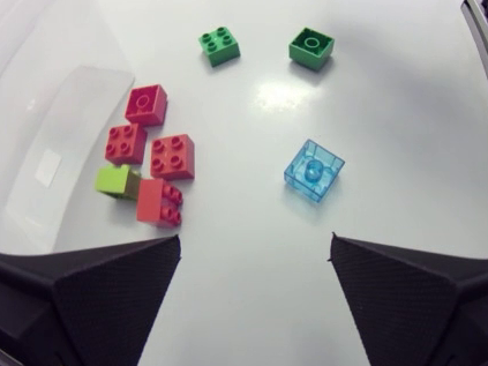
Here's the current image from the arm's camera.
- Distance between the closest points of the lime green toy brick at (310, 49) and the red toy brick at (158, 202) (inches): 6.0 in
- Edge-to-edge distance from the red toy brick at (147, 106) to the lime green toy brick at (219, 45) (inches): 2.1 in
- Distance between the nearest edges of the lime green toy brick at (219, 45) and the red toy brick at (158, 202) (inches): 4.9 in
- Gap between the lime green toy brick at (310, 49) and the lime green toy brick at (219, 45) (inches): 2.0 in
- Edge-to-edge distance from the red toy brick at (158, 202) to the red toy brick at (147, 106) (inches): 2.4 in
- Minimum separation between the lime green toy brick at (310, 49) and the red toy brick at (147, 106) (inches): 4.7 in
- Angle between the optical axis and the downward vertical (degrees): 18°
